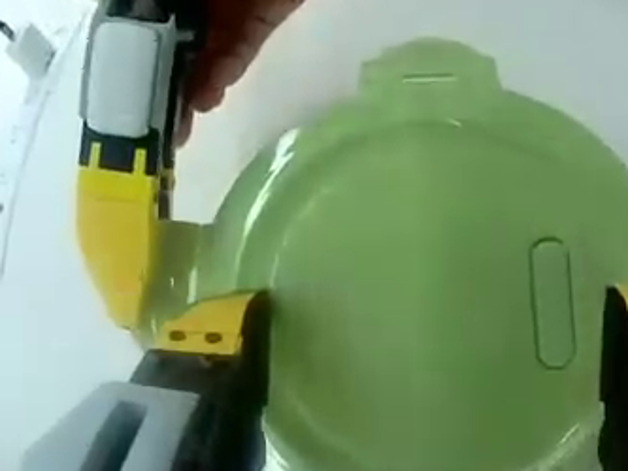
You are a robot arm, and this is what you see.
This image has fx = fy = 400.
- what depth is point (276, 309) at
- 0.130 m
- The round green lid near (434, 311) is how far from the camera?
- 0.115 m
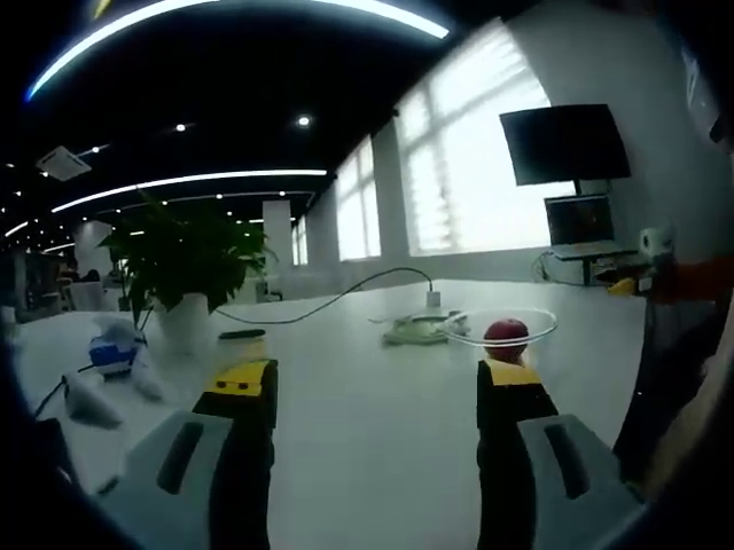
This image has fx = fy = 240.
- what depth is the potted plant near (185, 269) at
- 0.304 m
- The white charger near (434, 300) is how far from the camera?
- 0.721 m
